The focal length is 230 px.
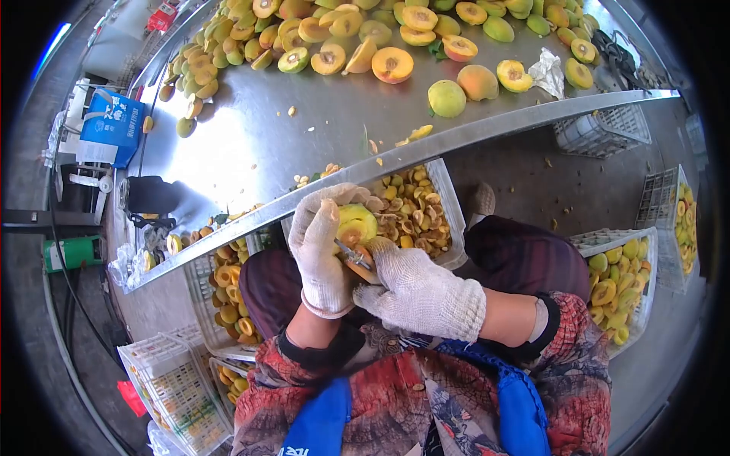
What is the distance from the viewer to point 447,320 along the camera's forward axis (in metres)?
0.17

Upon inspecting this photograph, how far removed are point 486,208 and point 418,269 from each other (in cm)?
51.5

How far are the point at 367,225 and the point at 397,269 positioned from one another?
0.06 m

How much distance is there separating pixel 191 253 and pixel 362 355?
1.163ft

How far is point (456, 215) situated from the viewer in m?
0.40

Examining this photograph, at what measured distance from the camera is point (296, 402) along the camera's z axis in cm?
21.4

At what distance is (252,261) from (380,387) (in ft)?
1.04

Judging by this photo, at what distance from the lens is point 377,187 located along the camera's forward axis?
21.72 inches

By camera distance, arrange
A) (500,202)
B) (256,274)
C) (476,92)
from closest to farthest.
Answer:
(476,92)
(256,274)
(500,202)

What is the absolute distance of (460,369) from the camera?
0.21 m

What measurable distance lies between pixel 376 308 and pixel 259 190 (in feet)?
0.95

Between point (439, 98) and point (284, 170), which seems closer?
point (439, 98)

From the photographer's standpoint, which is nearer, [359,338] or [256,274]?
[359,338]

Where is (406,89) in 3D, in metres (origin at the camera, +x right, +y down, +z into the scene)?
(0.074, -0.214, 0.315)

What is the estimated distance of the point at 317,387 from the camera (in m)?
0.25

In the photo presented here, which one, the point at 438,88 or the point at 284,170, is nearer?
the point at 438,88

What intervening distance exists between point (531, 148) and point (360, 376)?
0.81 metres

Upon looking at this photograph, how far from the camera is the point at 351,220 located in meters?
0.21

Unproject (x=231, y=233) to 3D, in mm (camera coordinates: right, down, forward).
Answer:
(-202, 11, 327)

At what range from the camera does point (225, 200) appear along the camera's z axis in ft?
1.30

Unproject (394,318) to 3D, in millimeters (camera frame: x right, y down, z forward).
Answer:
(30, 78, 186)

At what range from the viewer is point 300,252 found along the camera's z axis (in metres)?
0.20

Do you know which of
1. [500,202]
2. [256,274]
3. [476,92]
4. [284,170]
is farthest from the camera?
[500,202]
